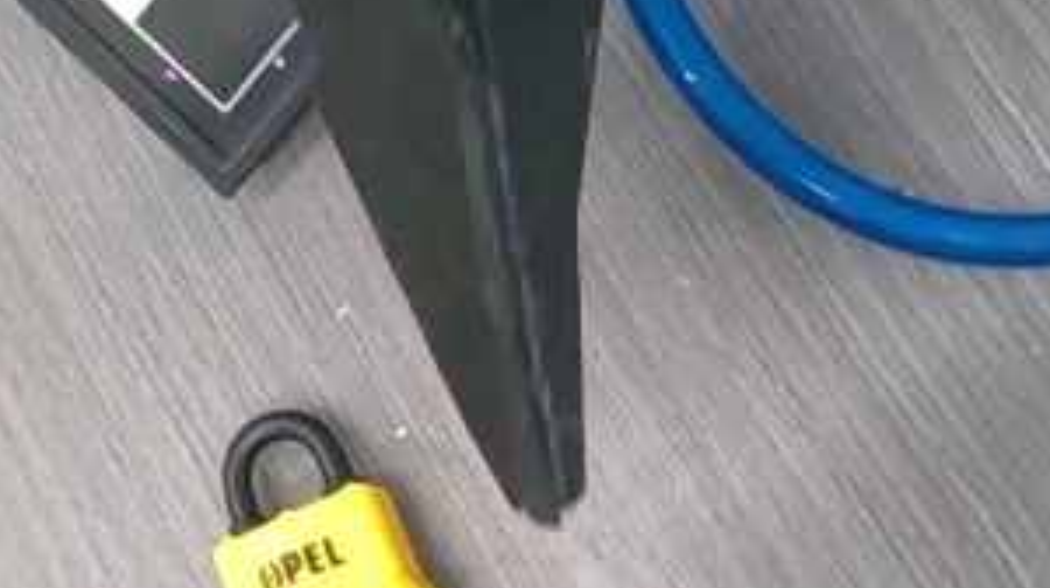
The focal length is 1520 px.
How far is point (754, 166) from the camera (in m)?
0.341
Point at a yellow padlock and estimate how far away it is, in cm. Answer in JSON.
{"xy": [320, 554], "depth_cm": 36.3}
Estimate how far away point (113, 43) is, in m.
0.387
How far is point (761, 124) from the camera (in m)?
0.338
